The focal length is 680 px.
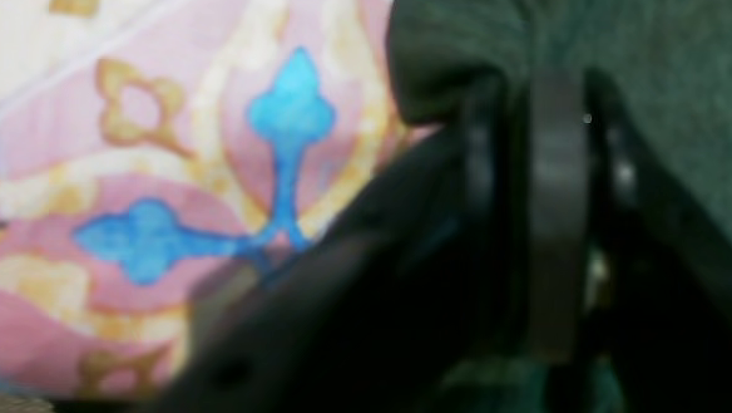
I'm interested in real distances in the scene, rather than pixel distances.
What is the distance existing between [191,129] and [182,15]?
0.020 m

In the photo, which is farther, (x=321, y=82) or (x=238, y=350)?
(x=321, y=82)

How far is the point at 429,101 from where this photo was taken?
0.396 feet

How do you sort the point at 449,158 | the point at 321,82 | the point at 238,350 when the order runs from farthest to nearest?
the point at 321,82, the point at 449,158, the point at 238,350

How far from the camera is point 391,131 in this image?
12.9 centimetres

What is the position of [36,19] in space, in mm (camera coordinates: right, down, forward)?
(-55, -33, 134)

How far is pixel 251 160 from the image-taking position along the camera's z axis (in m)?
0.132

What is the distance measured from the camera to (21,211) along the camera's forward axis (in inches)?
5.37

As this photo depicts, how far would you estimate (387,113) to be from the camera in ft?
0.424

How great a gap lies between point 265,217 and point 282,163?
0.034ft

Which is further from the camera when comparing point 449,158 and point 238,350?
point 449,158

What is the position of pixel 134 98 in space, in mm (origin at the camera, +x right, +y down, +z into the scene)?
(-39, -19, 133)

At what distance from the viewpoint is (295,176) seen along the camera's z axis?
5.20 inches

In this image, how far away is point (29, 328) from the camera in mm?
138

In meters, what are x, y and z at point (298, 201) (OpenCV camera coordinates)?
(-0.011, -0.001, 0.132)

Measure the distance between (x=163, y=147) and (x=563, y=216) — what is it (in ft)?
0.246

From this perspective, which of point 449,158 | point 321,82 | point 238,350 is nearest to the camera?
point 238,350

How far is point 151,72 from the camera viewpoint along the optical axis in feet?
0.435

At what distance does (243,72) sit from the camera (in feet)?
0.430

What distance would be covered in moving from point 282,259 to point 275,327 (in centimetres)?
6.0

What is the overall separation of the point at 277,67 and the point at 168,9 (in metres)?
0.021
